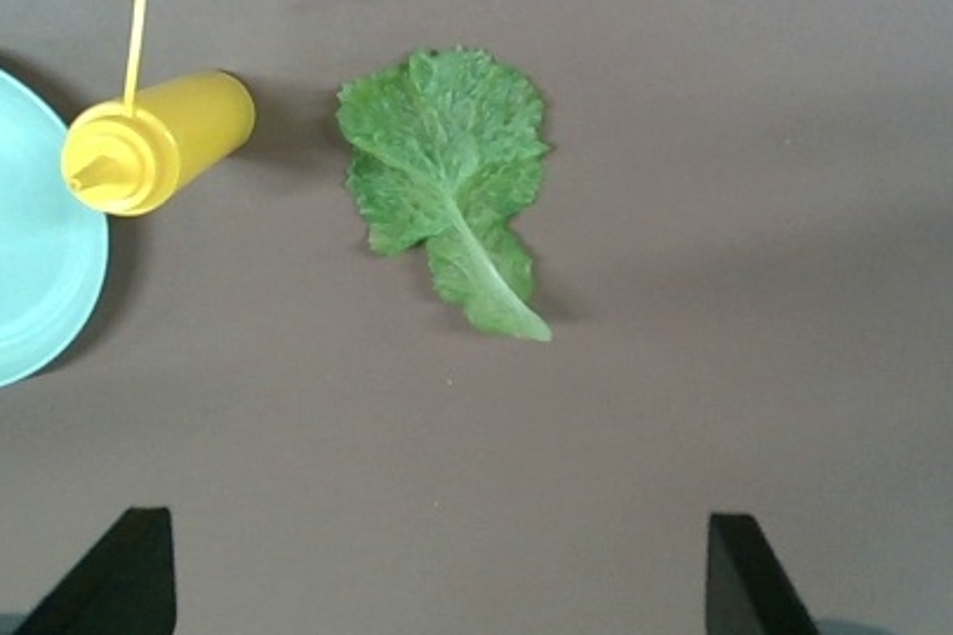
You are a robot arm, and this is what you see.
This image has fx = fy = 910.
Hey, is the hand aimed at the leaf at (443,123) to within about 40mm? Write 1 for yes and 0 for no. 0
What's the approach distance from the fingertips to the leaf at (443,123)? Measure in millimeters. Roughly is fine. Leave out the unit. 343
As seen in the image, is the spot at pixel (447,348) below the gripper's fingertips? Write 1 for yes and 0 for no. 0
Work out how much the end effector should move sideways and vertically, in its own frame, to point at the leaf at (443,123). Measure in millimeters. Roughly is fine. 22 to the left; 65 up
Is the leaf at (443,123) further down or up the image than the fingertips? up
